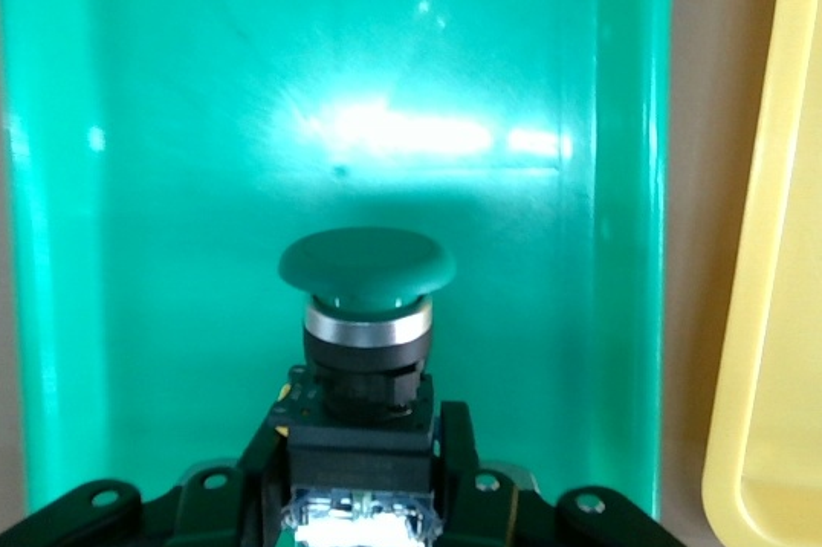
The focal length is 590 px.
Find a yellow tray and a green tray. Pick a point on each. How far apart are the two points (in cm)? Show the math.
Yellow tray: at (805, 313), depth ≈ 24.5 cm
Green tray: at (150, 159), depth ≈ 24.7 cm
Difference across the image ≈ 28.2 cm
Depth difference = 24.7 - 24.5 = 0.2 cm
Distance = sqrt(difference across the image^2 + depth difference^2) = sqrt(28.2^2 + 0.2^2) = 28.2 cm
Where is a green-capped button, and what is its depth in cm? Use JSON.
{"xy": [365, 268], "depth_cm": 14.4}
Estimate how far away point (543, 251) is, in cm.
24.6
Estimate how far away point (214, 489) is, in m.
0.114
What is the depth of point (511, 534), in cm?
10.2
